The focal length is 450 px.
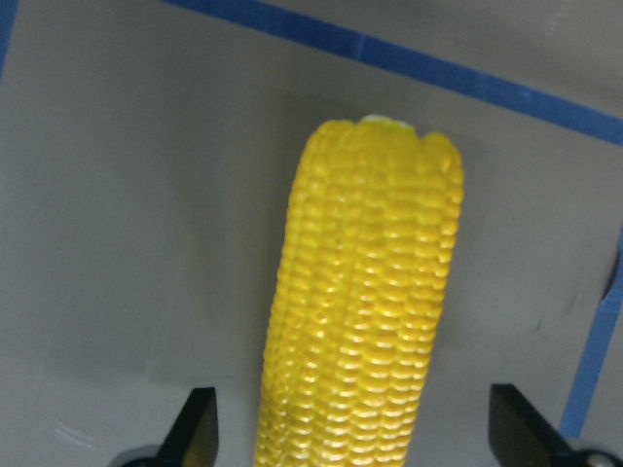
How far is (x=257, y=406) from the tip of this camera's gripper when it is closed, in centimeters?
3.4

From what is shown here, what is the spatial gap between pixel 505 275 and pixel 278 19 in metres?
0.124

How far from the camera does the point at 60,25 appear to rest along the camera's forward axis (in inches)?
5.81

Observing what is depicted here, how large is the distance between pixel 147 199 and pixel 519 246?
13.7 centimetres

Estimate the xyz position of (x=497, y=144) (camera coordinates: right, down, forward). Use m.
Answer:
(0.067, -0.033, 0.166)

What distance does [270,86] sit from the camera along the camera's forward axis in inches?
6.14

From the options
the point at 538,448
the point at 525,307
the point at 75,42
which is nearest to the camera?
the point at 538,448

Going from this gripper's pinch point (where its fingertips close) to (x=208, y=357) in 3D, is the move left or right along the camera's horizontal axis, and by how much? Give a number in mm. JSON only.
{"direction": "left", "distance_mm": 50}

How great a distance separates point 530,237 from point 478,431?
0.077 meters

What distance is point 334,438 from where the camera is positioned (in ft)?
0.401

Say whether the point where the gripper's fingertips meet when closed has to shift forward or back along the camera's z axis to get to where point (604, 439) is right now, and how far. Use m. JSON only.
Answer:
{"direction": "forward", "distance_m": 0.020}

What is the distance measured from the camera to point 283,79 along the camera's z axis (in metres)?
0.156

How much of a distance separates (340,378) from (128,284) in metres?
0.083

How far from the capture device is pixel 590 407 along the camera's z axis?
17.8 centimetres

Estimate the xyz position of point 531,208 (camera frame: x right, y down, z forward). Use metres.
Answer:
(0.081, -0.009, 0.169)

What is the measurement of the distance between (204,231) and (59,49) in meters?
0.076

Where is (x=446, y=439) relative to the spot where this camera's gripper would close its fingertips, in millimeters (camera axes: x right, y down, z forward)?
(38, 21, 13)

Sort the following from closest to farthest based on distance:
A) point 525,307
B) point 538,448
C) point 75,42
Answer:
1. point 538,448
2. point 75,42
3. point 525,307

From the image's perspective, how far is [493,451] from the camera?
14.3cm

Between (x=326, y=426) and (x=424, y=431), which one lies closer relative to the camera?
(x=326, y=426)

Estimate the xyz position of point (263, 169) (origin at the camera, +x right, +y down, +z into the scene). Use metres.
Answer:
(-0.018, -0.022, 0.158)

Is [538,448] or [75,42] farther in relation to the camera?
[75,42]

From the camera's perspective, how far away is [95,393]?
6.25 inches

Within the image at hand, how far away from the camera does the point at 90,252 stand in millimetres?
155

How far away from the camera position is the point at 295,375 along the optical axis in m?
0.126

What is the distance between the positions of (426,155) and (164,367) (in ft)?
0.378

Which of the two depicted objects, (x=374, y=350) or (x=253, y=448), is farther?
(x=253, y=448)
